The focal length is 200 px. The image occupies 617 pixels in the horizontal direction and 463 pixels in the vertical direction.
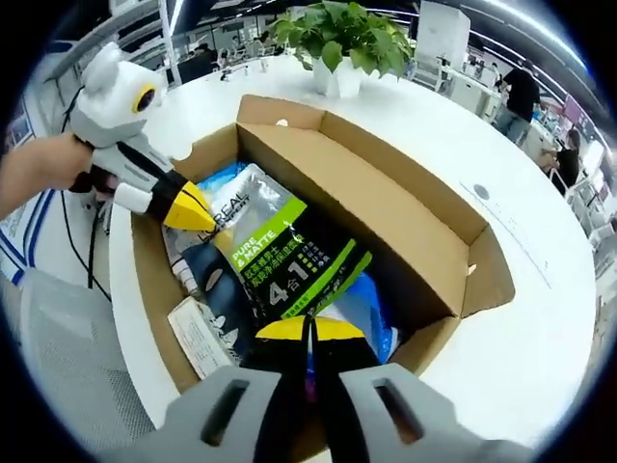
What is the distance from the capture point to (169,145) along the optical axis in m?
0.391

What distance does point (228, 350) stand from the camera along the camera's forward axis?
0.110 meters

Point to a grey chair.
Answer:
(58, 367)

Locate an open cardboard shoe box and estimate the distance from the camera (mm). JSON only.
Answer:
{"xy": [386, 207], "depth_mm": 162}

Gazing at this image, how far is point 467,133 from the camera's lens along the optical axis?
0.401 meters

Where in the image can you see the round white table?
(521, 318)

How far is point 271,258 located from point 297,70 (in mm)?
951

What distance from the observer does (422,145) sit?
340mm

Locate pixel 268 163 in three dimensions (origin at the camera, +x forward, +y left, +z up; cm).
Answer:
(19.6, 4.1, 6.5)

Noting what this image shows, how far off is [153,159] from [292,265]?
0.161 meters

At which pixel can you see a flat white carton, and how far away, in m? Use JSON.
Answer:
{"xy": [202, 333], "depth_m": 0.110}

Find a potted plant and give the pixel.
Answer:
(342, 58)

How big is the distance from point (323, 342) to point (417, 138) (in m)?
0.430

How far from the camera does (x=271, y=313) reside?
0.426 feet

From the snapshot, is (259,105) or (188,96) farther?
(188,96)

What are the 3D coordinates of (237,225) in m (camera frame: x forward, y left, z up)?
(0.173, 0.063, 0.002)

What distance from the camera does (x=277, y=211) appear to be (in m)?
0.166

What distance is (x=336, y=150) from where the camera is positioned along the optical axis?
257mm

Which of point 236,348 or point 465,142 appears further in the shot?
point 465,142

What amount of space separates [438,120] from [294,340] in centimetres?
61.9

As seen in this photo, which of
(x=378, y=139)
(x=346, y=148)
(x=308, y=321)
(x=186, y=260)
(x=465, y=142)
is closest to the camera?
(x=308, y=321)

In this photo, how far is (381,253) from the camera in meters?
0.124
